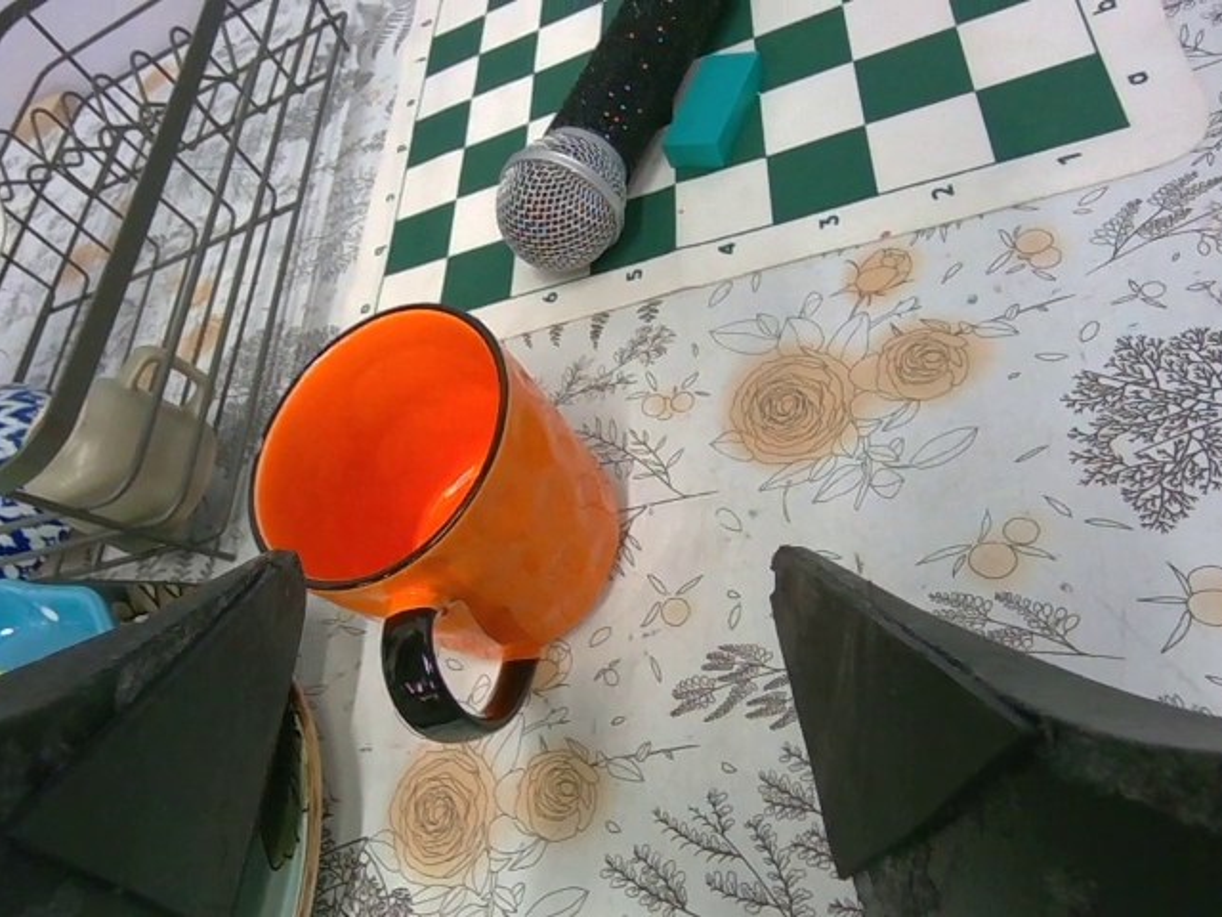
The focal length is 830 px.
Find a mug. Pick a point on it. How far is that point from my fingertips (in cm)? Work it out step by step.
Where the fingertips would meet: at (536, 570), depth ≈ 14.9 cm
Mug: at (480, 549), depth ≈ 21.0 cm
Ahead = object depth - fingertip depth = 21.0 - 14.9 = 6.1 cm
Right of the fingertips ≈ -1.4 cm
Down from the fingertips ≈ 0.2 cm
Straight-line distance = sqrt(ahead^2 + right^2 + down^2) = sqrt(6.1^2 + (-1.4)^2 + 0.2^2) = 6.3 cm
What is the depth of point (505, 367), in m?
0.21
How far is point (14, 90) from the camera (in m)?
0.76
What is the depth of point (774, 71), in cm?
34.2
